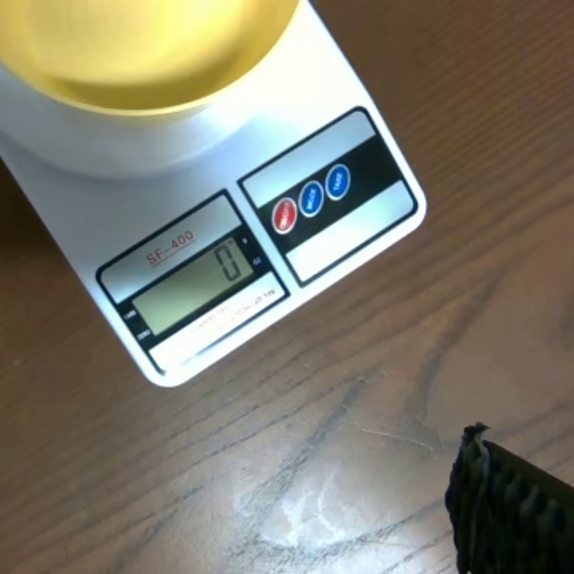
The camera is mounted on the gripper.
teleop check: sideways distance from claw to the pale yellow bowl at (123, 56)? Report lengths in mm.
left 37 mm
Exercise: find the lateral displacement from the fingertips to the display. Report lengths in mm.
left 8 mm
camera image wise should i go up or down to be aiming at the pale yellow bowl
up
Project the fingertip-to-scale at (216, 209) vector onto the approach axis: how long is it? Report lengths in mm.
approx. 145 mm
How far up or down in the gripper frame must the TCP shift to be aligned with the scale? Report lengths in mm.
up 3 mm
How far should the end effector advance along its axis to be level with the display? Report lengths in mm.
approx. 132 mm
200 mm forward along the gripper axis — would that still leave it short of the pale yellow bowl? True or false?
false
